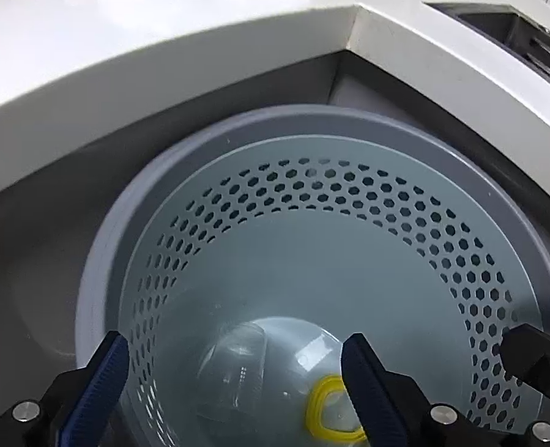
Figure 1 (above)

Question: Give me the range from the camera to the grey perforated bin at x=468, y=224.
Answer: 24.3cm

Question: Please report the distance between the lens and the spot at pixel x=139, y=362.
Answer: 17.3cm

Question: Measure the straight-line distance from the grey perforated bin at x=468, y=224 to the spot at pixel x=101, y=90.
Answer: 24.1cm

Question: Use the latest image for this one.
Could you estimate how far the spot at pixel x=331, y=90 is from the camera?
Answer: 29.5cm

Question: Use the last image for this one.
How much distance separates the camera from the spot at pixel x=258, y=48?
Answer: 18.4cm

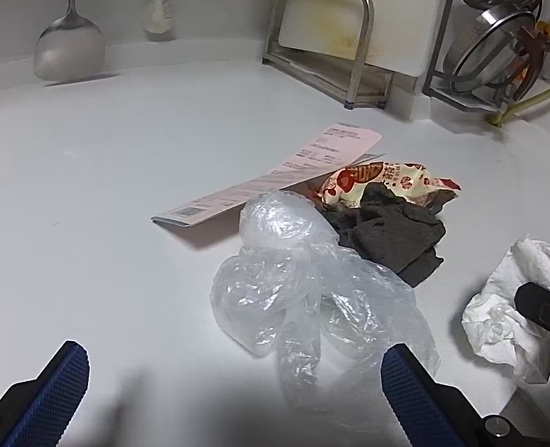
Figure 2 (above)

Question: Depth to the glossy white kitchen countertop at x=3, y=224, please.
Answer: 20.5cm

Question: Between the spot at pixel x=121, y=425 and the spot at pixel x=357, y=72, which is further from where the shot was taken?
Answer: the spot at pixel x=357, y=72

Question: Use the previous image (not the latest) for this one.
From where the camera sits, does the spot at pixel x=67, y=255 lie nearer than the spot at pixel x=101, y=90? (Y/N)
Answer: N

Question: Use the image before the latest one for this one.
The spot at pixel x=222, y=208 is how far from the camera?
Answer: 25.5cm

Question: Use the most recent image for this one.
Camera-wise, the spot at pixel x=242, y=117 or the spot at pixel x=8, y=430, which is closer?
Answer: the spot at pixel x=8, y=430

